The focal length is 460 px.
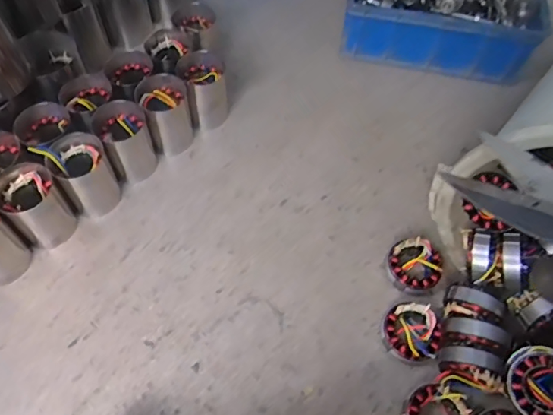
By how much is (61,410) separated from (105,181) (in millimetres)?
354

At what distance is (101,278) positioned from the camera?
75.3 cm

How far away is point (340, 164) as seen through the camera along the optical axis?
2.853 ft

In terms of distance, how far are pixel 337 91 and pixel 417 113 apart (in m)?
0.169

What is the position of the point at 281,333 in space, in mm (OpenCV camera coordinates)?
(7, 190, 725)

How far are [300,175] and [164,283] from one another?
0.315 metres

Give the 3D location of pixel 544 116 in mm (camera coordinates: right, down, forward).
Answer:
(484, -166, 851)

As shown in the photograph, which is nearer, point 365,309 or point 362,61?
point 365,309

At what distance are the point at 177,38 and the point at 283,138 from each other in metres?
0.286

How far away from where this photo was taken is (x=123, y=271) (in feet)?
2.492

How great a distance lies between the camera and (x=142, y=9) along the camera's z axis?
983 millimetres

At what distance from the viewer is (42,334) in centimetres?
71.3

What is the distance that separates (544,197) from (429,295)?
0.555 meters

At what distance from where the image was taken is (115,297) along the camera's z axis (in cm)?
74.1

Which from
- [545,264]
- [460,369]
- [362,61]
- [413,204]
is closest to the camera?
[545,264]

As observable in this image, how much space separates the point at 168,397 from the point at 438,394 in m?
0.372

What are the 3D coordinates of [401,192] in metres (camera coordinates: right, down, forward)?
(0.224, -0.028, 0.846)

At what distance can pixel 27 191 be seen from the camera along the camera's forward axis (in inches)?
28.90

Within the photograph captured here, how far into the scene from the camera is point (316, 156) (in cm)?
88.4

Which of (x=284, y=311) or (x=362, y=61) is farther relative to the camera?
(x=362, y=61)

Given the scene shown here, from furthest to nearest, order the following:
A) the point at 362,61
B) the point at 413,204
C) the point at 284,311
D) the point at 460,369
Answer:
the point at 362,61 > the point at 413,204 > the point at 284,311 > the point at 460,369

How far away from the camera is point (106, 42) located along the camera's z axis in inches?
38.14

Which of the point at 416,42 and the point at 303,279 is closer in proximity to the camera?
the point at 303,279
